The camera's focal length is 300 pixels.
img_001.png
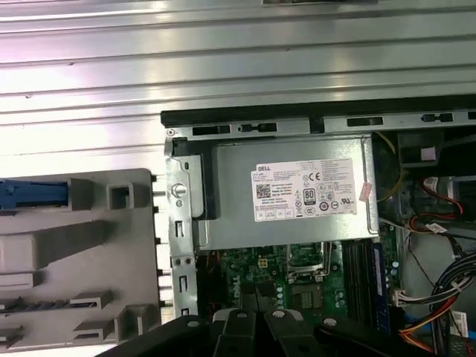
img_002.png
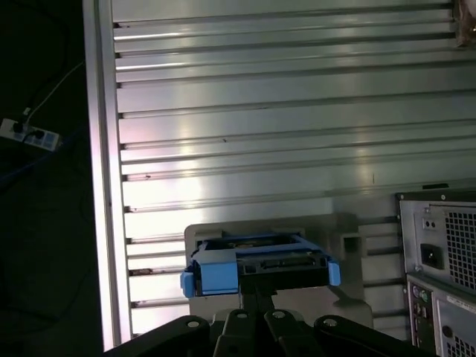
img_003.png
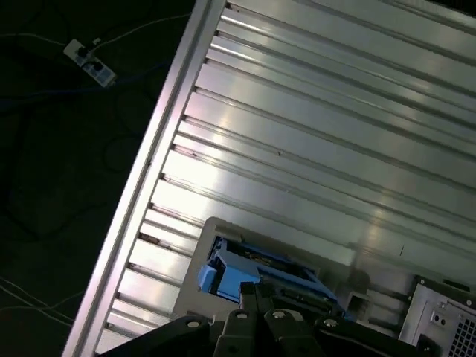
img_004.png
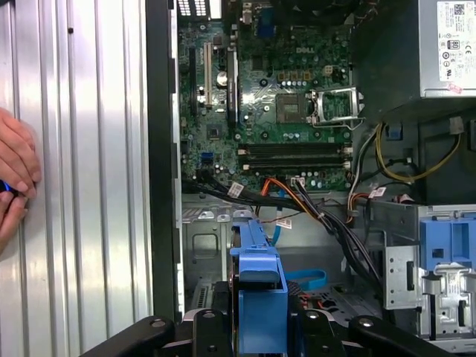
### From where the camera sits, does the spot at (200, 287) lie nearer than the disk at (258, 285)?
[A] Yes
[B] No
B

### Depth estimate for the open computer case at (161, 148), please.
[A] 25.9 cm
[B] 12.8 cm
A

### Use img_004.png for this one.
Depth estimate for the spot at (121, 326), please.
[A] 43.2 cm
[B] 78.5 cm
A

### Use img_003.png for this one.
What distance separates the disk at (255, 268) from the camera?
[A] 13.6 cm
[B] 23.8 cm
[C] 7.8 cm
B

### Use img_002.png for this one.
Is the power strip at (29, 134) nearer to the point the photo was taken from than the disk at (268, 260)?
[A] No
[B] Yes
A

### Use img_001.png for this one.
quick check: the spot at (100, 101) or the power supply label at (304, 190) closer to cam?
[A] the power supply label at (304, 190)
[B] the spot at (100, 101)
A

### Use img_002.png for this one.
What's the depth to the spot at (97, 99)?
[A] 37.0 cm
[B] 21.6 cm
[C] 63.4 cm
A

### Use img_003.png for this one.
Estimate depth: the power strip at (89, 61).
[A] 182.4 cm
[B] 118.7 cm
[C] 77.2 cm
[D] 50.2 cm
B

